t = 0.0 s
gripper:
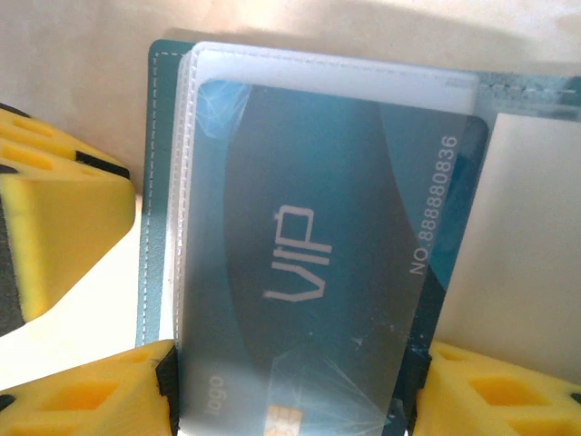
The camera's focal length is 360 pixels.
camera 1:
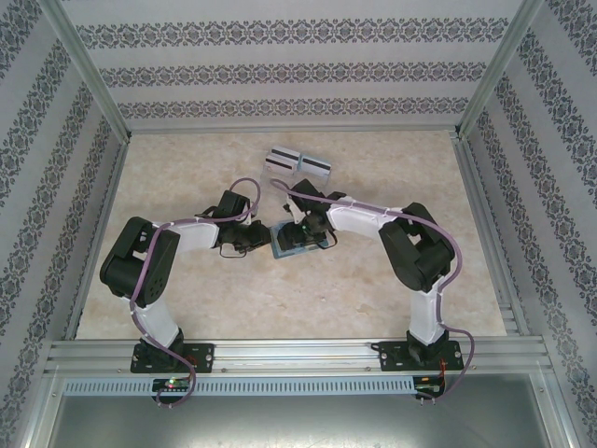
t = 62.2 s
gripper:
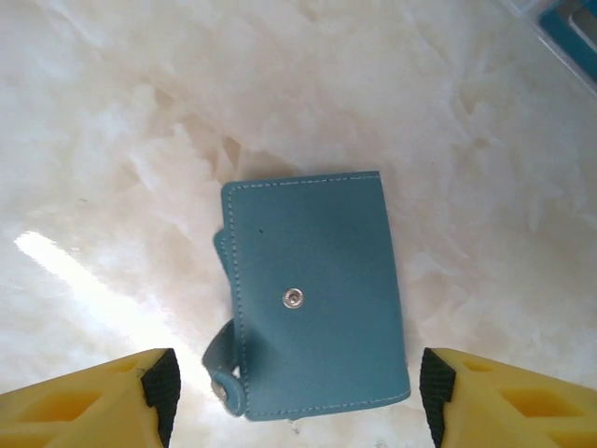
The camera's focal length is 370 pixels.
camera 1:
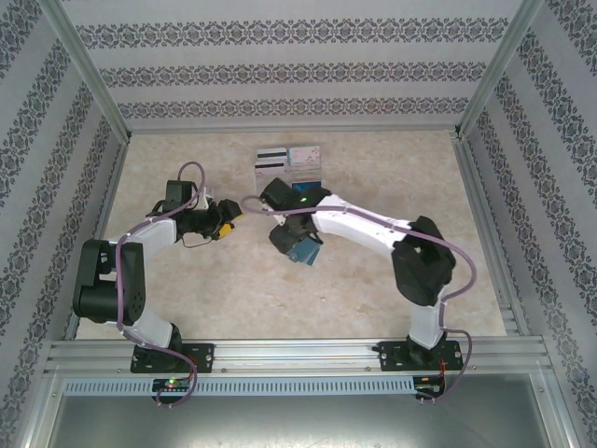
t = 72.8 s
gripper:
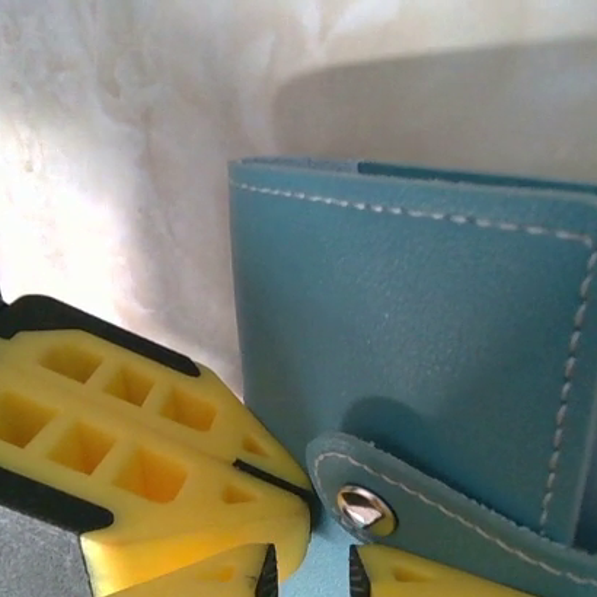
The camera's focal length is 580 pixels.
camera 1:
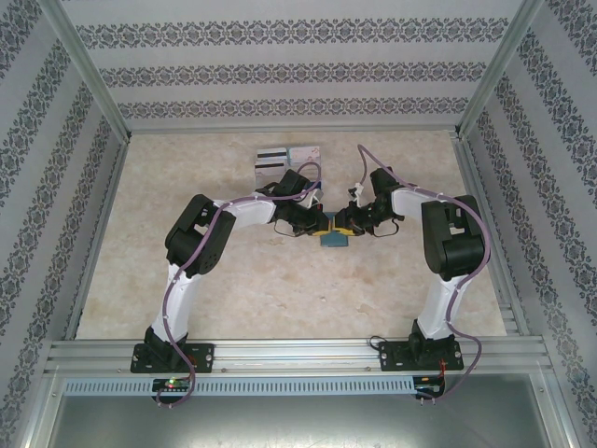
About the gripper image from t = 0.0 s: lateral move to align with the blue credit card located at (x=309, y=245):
3 millimetres to the right
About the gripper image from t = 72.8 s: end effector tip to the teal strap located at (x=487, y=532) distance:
33 millimetres
